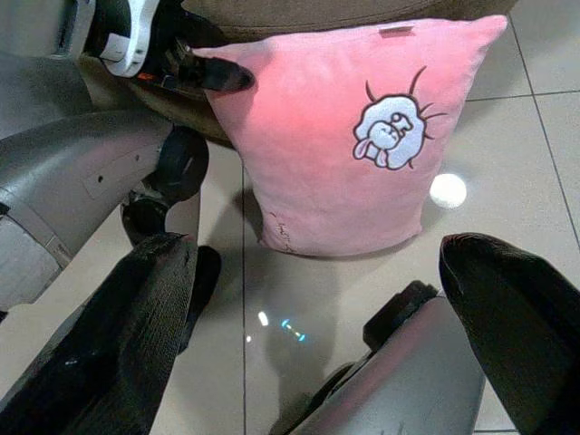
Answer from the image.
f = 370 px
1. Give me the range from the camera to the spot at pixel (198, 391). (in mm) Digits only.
606
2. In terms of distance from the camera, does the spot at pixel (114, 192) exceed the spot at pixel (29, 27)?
Yes.
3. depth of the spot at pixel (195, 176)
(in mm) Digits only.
407
